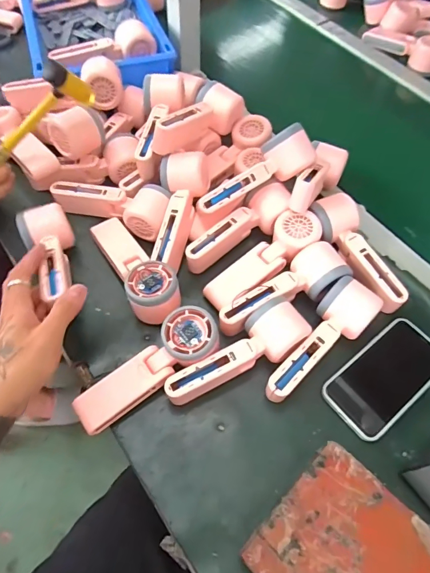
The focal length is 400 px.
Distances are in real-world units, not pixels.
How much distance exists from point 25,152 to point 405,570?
597mm

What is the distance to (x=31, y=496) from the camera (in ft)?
3.329

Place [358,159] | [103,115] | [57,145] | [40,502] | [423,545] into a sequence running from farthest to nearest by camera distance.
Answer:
[358,159] → [40,502] → [103,115] → [57,145] → [423,545]

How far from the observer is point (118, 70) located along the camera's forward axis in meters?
0.587

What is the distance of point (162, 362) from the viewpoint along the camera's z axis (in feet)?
1.396

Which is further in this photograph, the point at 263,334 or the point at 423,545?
the point at 263,334

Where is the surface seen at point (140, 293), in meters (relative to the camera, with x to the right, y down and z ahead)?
(-0.082, 0.008, 0.443)

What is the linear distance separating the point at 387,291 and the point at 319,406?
0.156 meters

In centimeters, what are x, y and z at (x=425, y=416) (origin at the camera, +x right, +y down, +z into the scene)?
(22.5, 13.8, 42.8)

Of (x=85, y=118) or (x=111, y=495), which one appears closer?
(x=85, y=118)

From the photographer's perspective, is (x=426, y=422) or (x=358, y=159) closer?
(x=426, y=422)

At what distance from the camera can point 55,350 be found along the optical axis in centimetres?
37.4

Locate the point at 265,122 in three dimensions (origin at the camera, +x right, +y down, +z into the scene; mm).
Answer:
(72, -237, 580)

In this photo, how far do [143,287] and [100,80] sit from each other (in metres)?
0.324

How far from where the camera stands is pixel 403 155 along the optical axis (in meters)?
1.479

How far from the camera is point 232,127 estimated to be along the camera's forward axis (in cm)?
58.4

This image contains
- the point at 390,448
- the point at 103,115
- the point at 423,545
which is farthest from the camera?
the point at 103,115

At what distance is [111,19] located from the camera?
2.379 ft

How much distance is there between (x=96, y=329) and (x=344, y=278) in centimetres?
29.5

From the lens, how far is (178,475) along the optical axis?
1.298 ft

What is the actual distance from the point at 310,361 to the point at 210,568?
8.30 inches

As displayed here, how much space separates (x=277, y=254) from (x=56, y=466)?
88.3cm

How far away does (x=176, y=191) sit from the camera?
1.673ft
